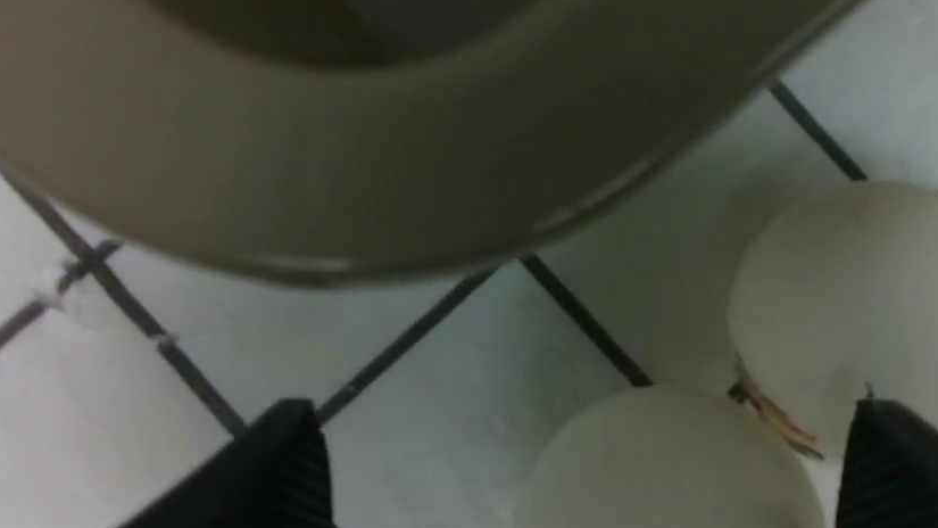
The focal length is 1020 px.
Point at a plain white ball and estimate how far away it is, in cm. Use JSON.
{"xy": [670, 520], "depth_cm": 11.7}
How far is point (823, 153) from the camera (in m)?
0.162
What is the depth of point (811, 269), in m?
0.129
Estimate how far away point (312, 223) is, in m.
0.067
